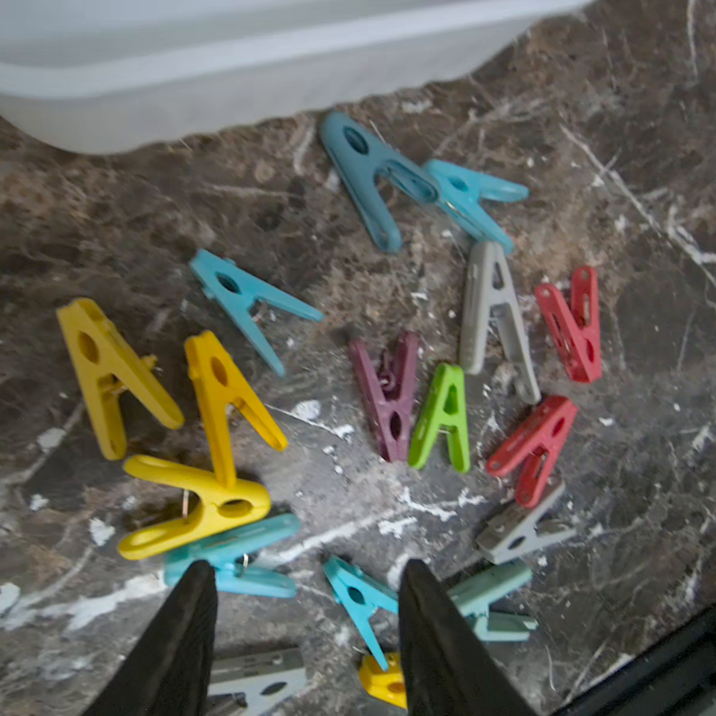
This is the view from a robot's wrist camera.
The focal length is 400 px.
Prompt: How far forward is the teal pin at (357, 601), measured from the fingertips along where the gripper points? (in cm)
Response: 5.2 centimeters

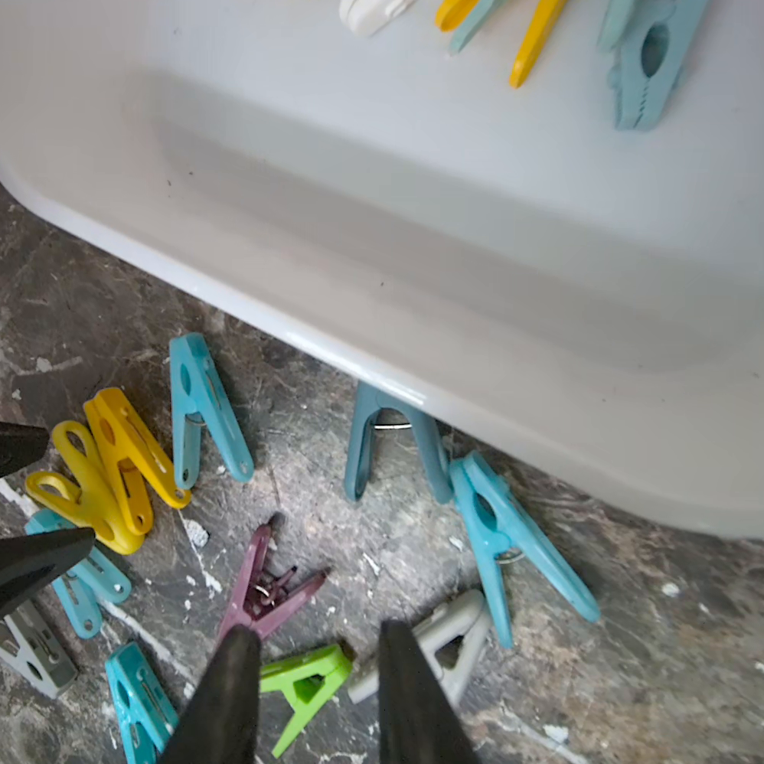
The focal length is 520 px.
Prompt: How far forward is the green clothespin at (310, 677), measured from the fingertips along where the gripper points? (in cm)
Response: 6.3 centimeters

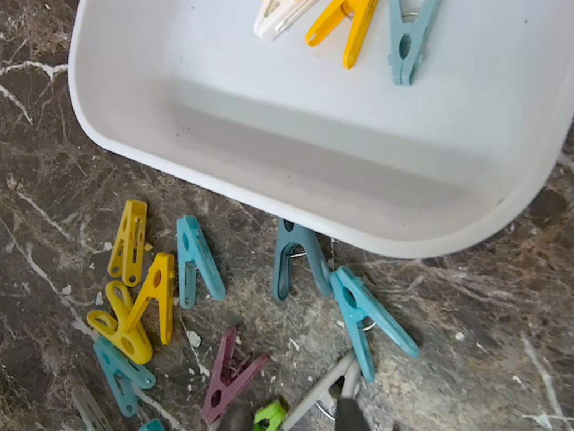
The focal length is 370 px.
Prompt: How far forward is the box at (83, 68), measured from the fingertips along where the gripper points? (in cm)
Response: 16.4 centimeters

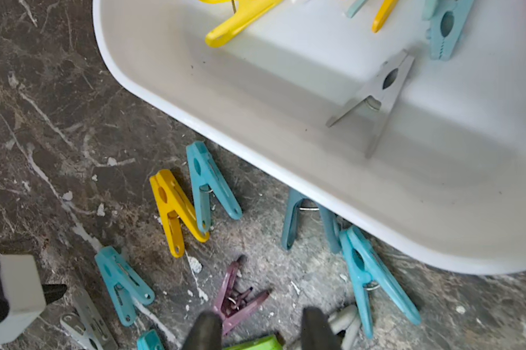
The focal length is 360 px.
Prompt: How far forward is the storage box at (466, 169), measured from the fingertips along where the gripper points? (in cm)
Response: 9.2 centimeters

